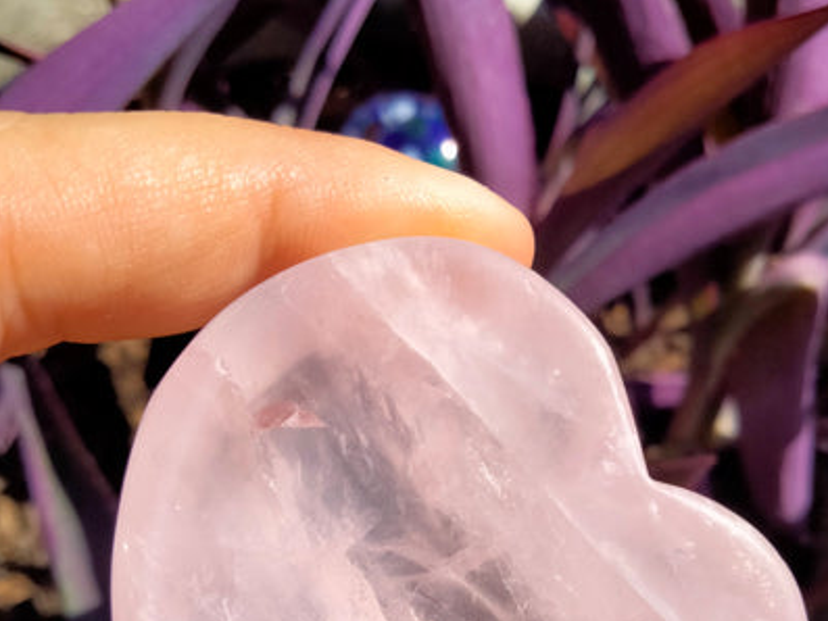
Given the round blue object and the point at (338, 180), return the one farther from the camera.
The round blue object.

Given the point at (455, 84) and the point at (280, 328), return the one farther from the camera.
The point at (455, 84).

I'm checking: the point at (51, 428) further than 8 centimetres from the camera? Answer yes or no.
Yes.

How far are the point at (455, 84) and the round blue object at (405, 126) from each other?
6.7 centimetres.

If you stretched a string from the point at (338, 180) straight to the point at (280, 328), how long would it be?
2.8 centimetres.

